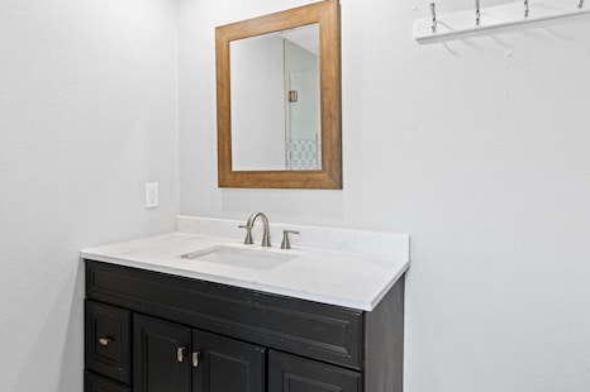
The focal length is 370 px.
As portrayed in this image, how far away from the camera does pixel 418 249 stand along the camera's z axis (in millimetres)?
1521

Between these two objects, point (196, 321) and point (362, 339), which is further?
point (196, 321)

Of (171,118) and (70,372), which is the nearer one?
(70,372)

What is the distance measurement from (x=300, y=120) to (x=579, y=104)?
1064 millimetres

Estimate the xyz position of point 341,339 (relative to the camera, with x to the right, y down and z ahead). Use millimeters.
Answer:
(139, 426, 1124)

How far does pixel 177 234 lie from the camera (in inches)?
83.2

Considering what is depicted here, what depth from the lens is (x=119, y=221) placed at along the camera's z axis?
1.85m

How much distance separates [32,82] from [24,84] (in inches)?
1.2

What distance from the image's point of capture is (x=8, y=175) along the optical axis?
141 cm

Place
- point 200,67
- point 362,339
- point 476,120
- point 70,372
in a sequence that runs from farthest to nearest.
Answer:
point 200,67 → point 70,372 → point 476,120 → point 362,339

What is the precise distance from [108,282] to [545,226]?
5.70 feet

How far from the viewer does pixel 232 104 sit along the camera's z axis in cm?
192

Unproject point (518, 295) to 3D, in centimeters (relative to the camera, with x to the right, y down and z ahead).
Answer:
(81, 36, 135)

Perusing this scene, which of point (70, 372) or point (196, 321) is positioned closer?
point (196, 321)

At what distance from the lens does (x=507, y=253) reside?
4.48ft

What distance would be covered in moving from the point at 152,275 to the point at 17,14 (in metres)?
1.13

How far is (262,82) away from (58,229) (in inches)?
44.2

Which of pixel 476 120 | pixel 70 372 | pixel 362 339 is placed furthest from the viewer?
pixel 70 372

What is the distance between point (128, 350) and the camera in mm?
1569

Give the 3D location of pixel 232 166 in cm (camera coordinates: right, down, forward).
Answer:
(-33, -16, 195)

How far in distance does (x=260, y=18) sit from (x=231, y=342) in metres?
1.46

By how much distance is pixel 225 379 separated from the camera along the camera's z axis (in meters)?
1.33

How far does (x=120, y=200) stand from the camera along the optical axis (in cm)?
185
